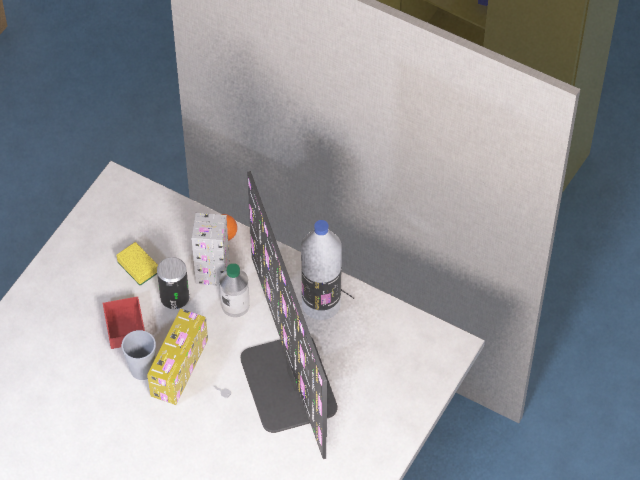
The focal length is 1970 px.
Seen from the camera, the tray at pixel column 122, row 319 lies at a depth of 4.43 m.
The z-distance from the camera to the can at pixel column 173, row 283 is 4.36 m.
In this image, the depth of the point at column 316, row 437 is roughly 4.10 m.
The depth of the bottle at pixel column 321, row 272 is 4.27 m.
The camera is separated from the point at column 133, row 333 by 4.29 m.
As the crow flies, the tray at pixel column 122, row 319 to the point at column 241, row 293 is 0.28 m.
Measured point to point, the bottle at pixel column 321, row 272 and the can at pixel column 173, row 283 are 0.34 m apart.
